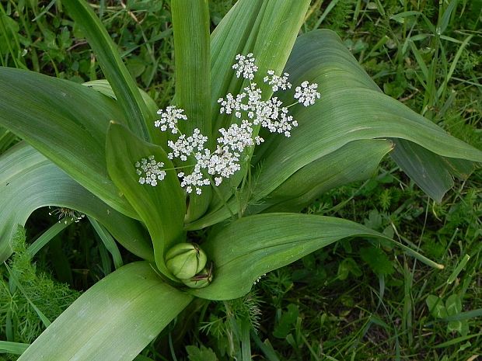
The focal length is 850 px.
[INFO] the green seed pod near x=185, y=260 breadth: 2.1 cm.
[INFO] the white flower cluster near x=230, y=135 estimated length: 9.7 cm.
